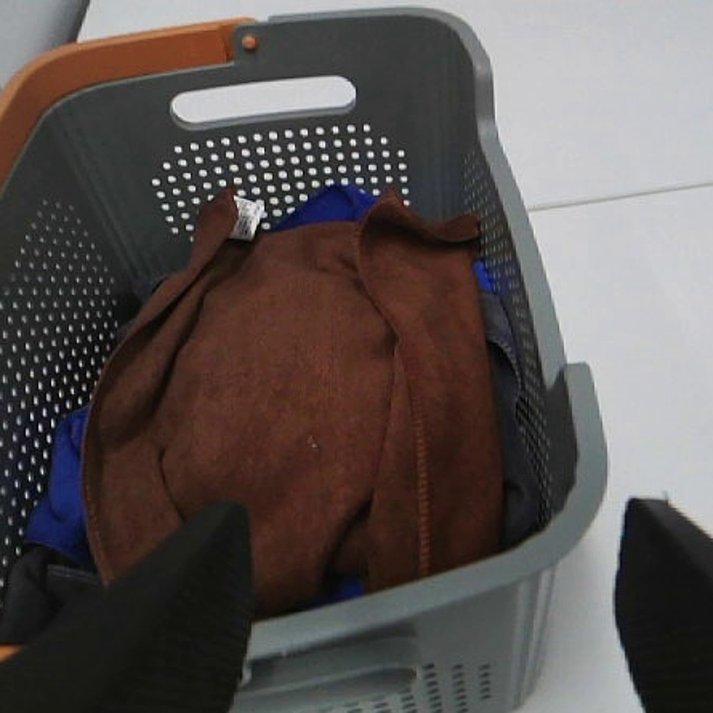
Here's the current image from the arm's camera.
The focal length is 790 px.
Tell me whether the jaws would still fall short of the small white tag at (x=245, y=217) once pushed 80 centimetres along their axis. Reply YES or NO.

NO

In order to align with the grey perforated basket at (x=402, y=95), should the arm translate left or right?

left

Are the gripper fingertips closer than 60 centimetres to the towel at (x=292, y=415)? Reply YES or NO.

YES

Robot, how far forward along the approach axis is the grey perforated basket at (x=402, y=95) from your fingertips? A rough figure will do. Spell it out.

forty-two centimetres

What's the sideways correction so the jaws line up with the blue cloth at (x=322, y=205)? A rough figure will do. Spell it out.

seven centimetres to the left

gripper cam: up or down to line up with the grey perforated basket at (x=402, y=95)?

up

